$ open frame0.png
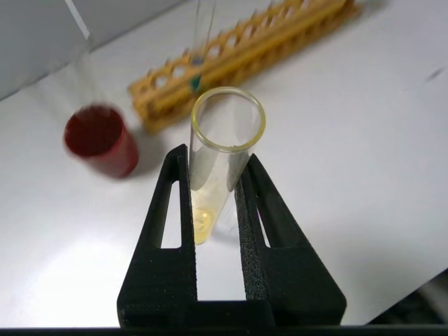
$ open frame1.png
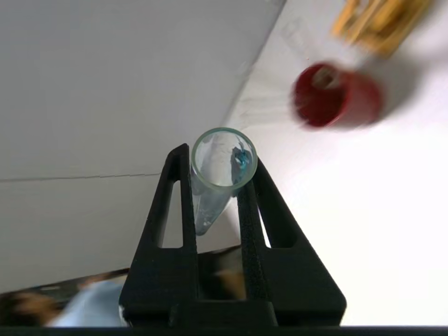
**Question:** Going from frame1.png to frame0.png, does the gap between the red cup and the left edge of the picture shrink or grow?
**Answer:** Shrink.

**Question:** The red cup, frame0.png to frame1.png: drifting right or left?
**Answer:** Right.

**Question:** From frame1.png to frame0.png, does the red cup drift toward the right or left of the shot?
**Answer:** Left.

